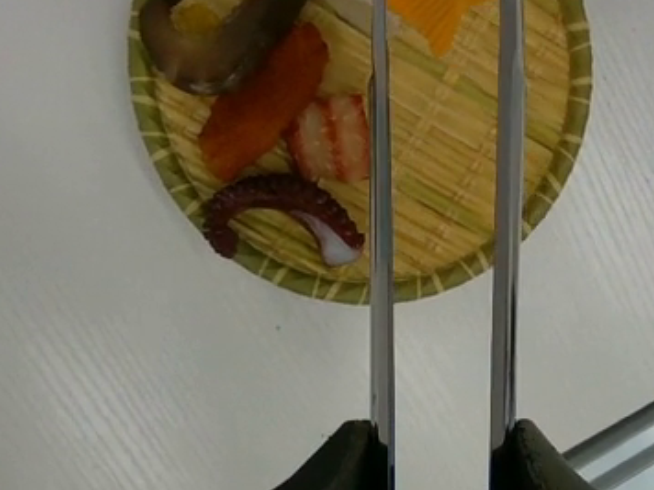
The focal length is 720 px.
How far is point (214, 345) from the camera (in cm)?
31.3
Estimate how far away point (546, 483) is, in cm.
10.7
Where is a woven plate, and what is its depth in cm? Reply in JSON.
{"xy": [443, 96], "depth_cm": 29.4}
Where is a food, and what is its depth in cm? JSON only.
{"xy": [250, 118], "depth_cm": 26.4}
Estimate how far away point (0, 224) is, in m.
0.289
